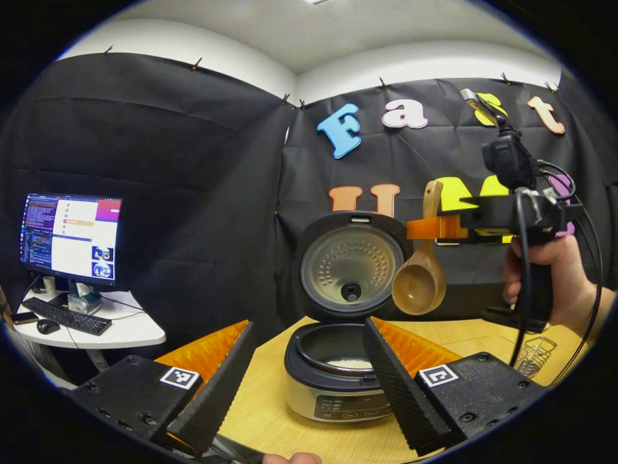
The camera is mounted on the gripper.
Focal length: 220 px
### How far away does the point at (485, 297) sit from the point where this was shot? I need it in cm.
About 57.6 cm.

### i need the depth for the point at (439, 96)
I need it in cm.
About 69.5 cm.

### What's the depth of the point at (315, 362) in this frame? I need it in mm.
About 232 mm.

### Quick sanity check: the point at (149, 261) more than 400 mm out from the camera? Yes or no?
Yes.

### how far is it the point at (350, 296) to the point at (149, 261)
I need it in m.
About 0.743 m.

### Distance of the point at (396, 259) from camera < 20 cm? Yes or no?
No.

